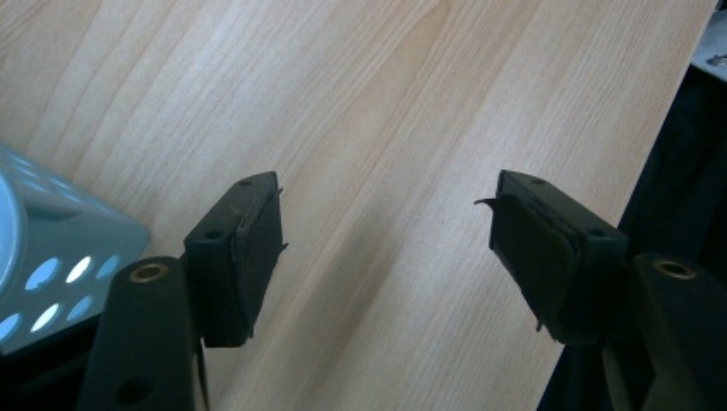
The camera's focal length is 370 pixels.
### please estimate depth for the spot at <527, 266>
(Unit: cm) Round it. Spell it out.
nine centimetres

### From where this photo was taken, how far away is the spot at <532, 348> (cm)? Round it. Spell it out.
sixteen centimetres

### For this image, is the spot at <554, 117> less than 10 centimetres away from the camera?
no

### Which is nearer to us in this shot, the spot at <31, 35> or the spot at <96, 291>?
the spot at <96, 291>

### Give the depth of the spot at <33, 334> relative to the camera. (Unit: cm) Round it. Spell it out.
ten centimetres

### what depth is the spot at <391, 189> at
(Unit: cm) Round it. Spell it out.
sixteen centimetres

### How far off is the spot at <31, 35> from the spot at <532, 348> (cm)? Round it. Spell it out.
twenty-four centimetres

